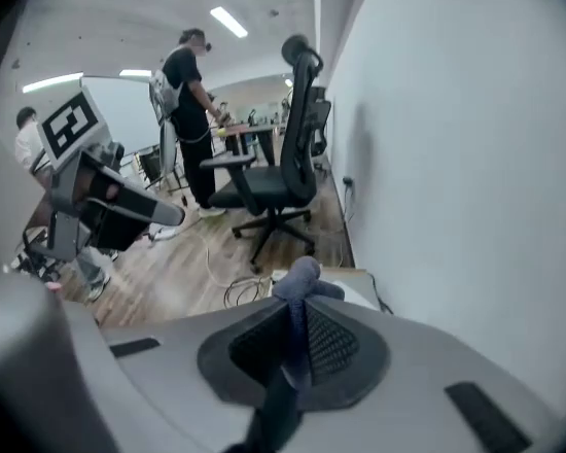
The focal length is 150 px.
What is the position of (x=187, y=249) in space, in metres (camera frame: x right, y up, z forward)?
(-0.774, -0.191, 1.173)

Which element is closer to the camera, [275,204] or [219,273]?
[275,204]

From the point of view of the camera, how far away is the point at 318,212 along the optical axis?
1403mm

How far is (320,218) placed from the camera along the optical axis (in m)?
1.32

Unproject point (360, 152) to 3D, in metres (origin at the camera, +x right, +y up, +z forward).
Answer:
(0.390, 0.375, 0.680)

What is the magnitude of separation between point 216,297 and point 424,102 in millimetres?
1133

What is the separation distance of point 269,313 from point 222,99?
18.314 ft

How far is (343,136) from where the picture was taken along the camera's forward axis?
1.12 meters

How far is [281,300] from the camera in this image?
99 mm

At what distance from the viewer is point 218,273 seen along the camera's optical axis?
966mm

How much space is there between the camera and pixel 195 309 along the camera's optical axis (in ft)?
2.52

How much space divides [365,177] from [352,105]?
21.28 inches

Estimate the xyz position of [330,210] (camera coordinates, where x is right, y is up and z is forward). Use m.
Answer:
(0.448, 0.149, 1.404)

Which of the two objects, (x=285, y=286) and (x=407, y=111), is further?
(x=407, y=111)

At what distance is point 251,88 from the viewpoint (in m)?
3.55

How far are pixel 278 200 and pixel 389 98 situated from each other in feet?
2.00

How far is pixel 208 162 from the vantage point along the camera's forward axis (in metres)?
0.62

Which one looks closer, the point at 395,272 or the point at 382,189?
the point at 395,272

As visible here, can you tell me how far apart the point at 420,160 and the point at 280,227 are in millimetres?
870

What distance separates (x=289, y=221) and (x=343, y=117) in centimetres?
100.0

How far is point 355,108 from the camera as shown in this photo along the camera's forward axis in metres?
0.69

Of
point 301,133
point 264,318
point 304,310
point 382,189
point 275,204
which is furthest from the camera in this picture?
point 275,204

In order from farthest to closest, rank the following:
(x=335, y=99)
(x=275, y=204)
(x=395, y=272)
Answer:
1. (x=335, y=99)
2. (x=275, y=204)
3. (x=395, y=272)
